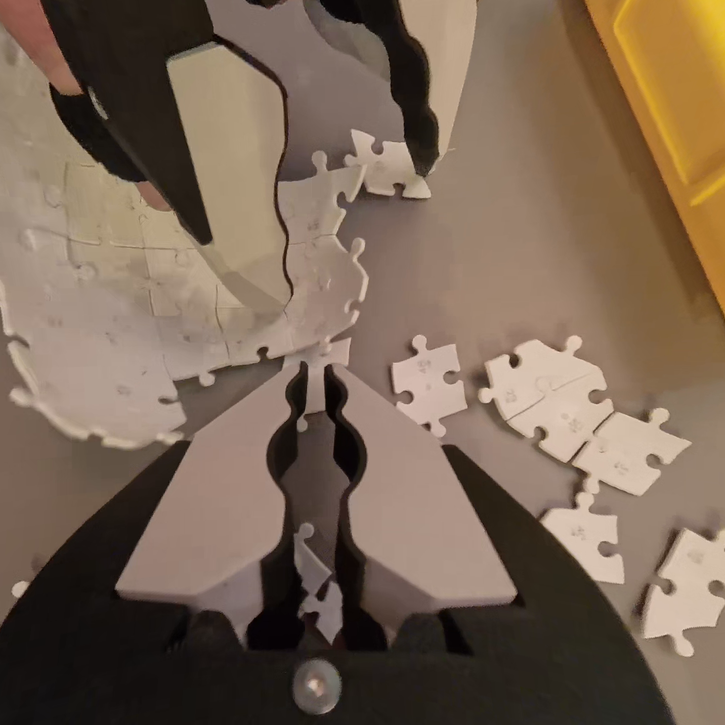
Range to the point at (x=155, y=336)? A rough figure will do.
0.15 m

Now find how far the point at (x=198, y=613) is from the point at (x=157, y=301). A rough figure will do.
0.13 m

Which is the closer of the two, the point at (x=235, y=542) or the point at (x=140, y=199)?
the point at (x=235, y=542)

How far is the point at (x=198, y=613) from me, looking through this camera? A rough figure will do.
0.05 m

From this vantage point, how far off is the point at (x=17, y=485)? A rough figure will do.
0.14 m

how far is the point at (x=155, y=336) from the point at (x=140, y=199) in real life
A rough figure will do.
0.05 m

